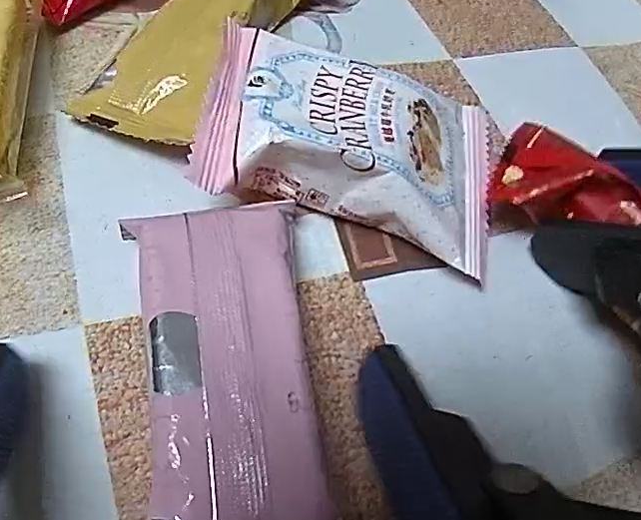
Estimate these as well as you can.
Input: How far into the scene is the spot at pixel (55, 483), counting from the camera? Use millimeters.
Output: About 105 mm.
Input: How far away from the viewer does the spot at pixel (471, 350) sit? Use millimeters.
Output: Depth: 137 mm.
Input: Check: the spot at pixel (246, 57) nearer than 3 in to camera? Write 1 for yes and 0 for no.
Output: 0
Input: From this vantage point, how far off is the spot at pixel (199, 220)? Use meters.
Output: 0.133 m from the camera.
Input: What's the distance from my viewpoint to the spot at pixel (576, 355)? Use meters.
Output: Depth: 0.142 m.
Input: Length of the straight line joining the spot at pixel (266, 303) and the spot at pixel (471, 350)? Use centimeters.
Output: They're about 5.0 cm apart.
